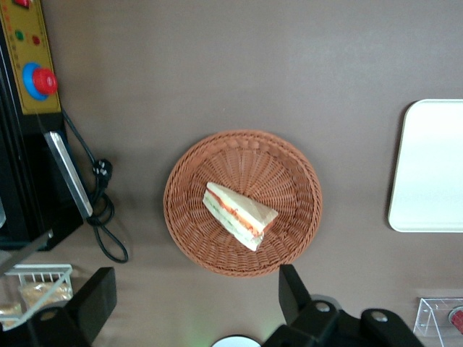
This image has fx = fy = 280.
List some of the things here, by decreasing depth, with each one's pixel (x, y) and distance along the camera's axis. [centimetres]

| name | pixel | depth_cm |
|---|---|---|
| white wire basket | [54, 275] | 62.2 |
| packaged bread | [31, 293] | 61.5 |
| white tray | [427, 194] | 55.9 |
| brown wicker basket | [260, 165] | 53.4 |
| black power cord | [102, 169] | 52.9 |
| sandwich | [248, 220] | 46.4 |
| black machine | [37, 198] | 44.4 |

